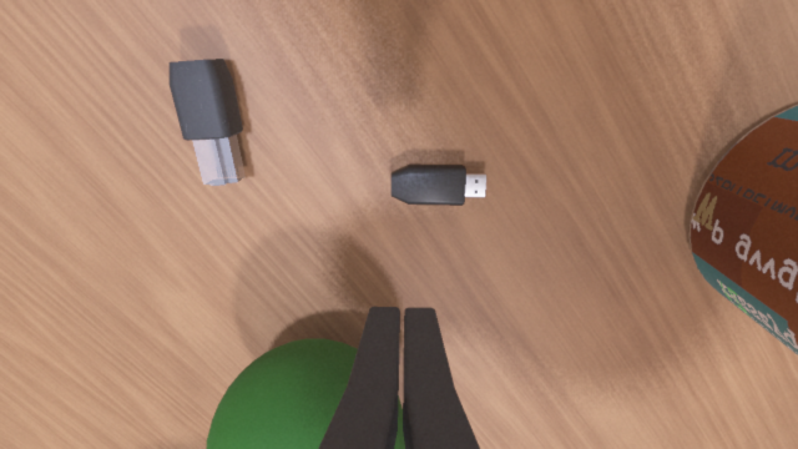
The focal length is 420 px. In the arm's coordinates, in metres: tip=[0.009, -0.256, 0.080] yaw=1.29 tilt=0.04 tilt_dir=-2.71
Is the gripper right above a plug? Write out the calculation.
Plug: at (437, 185)
Where the gripper would land: (408, 224)
Gap right in the picture ~ 0.009 m
Gap up in the picture ~ 0.017 m
Picture right, in the arm's axes = (cos(yaw), sin(yaw)) = (cos(1.29), sin(1.29)) = (0.277, 0.961)
Picture up, in the arm's axes = (-sin(yaw), cos(yaw)) = (-0.961, 0.277)
Move = gap right * picture right + gap up * picture up = 0.009 * (0.277, 0.961) + 0.017 * (-0.961, 0.277) = (-0.014, 0.013) m
New position = tip + move = (0.009, -0.256) + (-0.014, 0.013) = (-0.005, -0.243) m
Distance to move = sqrt((-0.014)**2 + 0.013**2) = 0.019 m
Lined up (within 0.02 m)? 0.019 < 0.02, so yes
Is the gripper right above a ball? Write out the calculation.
Ball: at (287, 398)
Where the gripper would land: (408, 224)
Gap right in the picture ~ -0.034 m
Gap up in the picture ~ -0.038 m
Picture right, in the arm's axes = (cos(yaw), sin(yaw)) = (cos(1.29), sin(1.29)) = (0.277, 0.961)
Picture up, in the arm's axes = (-sin(yaw), cos(yaw)) = (-0.961, 0.277)
Move = gap right * picture right + gap up * picture up = -0.034 * (0.277, 0.961) + (-0.038) * (-0.961, 0.277) = (0.027, -0.043) m
New position = tip + move = (0.009, -0.256) + (0.027, -0.043) = (0.036, -0.299) m
Distance to move = sqrt(0.027**2 + (-0.043)**2) = 0.051 m
Lined up (within 0.02 m)? 0.051 >= 0.02, so no
